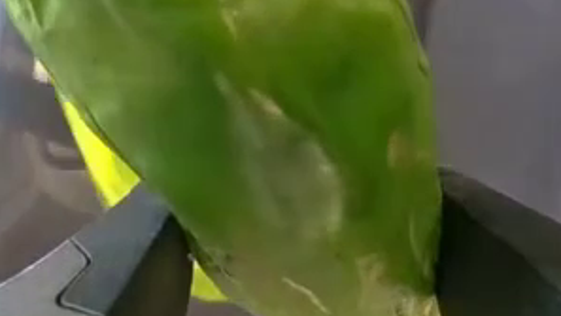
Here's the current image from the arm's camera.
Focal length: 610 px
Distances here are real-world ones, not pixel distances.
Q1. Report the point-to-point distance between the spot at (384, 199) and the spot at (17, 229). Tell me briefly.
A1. approx 5.9 inches

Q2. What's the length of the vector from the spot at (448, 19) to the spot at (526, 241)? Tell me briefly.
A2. Around 4.5 inches.

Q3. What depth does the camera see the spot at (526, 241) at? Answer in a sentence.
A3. I'd say 3.0 inches.

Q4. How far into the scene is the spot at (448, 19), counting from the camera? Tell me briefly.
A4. About 7.0 inches from the camera.

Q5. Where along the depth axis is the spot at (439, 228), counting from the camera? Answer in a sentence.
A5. The camera is 3.7 inches from the spot at (439, 228).

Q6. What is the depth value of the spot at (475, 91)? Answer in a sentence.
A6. I'd say 7.3 inches.

